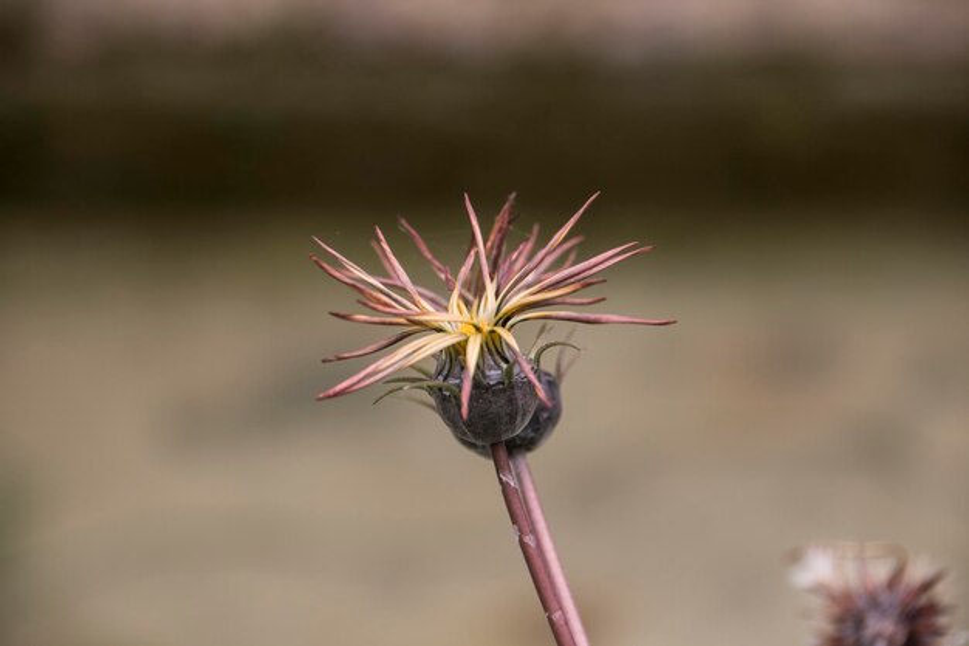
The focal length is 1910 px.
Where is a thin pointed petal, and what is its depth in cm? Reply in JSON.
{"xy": [587, 318], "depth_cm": 19.7}
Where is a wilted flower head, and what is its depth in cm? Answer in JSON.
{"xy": [475, 321], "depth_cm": 21.3}
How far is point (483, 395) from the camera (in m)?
0.211
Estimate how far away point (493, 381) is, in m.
0.213
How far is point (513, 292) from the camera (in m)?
0.216
